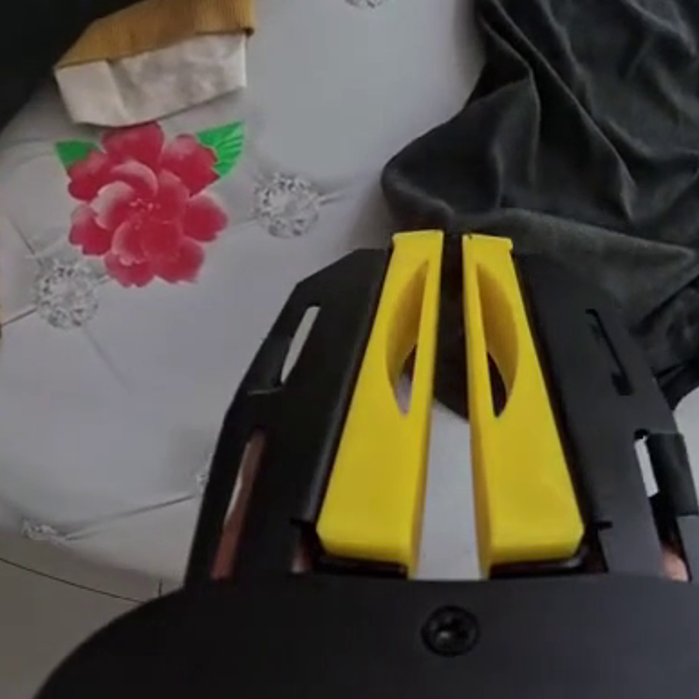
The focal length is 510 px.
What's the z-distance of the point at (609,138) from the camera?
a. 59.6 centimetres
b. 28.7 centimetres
b
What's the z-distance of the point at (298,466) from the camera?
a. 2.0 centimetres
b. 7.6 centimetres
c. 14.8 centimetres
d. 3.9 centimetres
b
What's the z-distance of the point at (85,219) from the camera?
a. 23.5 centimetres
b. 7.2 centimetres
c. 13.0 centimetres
a
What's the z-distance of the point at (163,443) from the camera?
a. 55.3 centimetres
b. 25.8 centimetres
b
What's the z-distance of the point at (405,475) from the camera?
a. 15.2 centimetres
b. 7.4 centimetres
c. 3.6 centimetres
b
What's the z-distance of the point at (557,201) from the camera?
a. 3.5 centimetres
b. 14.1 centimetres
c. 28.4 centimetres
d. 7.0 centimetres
c
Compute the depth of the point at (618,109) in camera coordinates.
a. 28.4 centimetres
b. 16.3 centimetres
a
